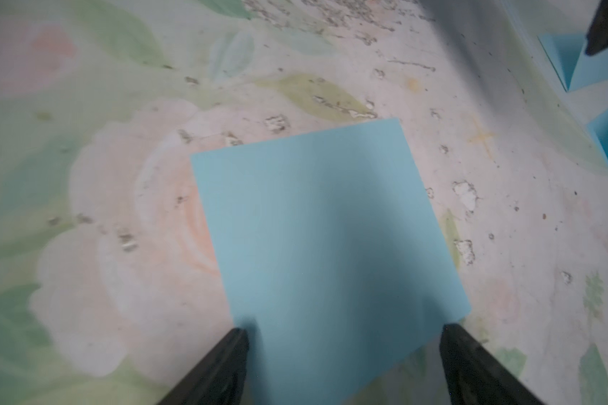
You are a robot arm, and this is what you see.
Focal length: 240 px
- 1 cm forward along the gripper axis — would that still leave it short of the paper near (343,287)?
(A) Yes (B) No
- (A) Yes
